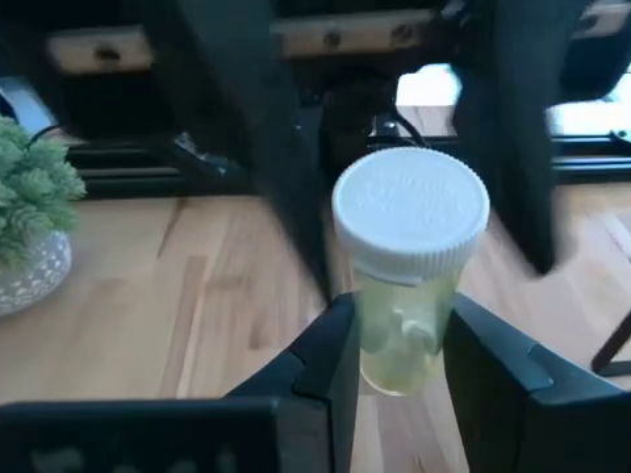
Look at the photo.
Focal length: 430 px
How far off is the small yellow bottle near (402,284) from whoever took this picture in centimetres? -> The camera is 7.7 centimetres from the small yellow bottle near (402,284).
I want to know how far pixel (347,36) is from the camera. Report lengths in centimetres. -> Roughly 11.0 centimetres.
How far would I have to move to get from pixel (606,354) to the small yellow bottle near (402,284) in a straight line in centimetres? -> Roughly 26.9 centimetres in a straight line.
